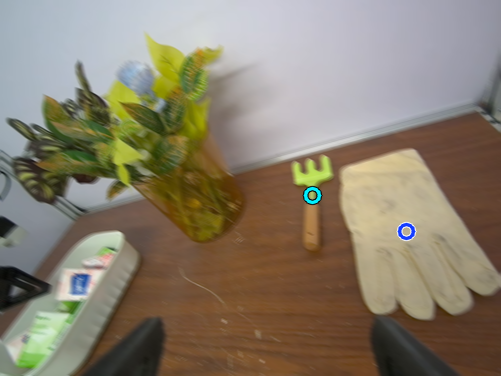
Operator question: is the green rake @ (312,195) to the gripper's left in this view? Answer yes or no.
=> no
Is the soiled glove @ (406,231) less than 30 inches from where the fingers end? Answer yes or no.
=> yes
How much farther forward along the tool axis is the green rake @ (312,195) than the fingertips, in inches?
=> 12.4 inches
